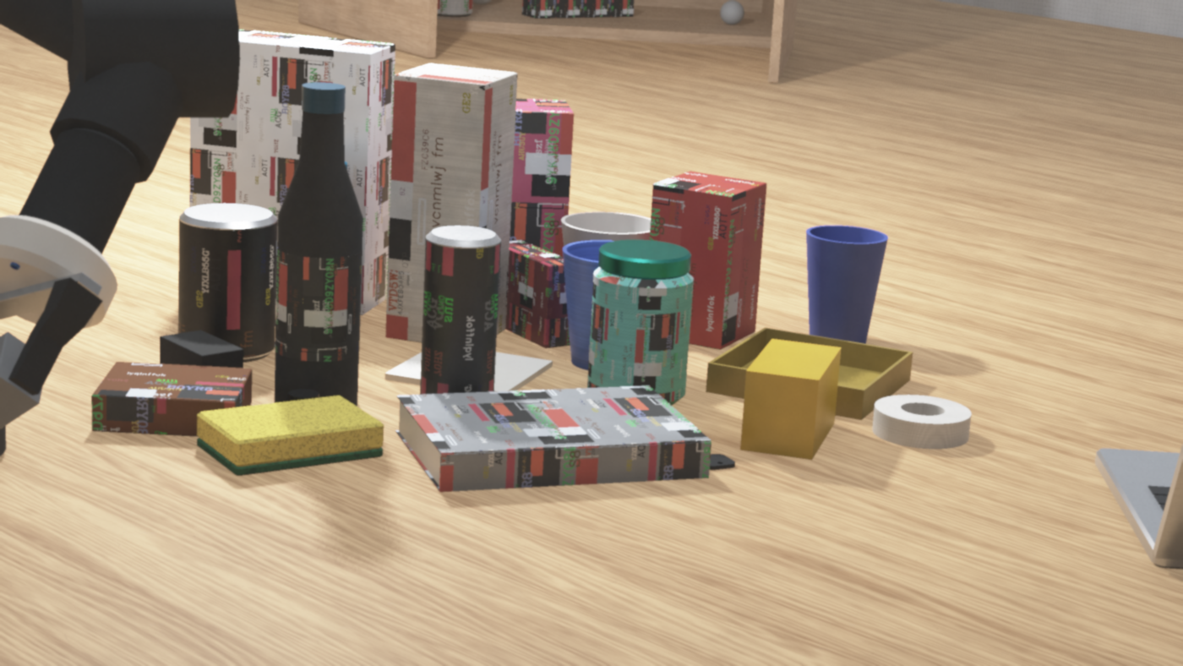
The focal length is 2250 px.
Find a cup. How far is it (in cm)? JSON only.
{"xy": [842, 280], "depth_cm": 182.8}
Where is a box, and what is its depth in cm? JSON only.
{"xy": [446, 175], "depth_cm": 175.2}
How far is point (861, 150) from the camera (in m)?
2.737
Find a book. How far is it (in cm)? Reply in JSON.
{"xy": [550, 438], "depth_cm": 148.9}
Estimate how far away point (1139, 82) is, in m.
3.439
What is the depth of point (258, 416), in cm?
150.7
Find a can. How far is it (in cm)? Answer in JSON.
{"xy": [229, 275], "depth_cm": 168.6}
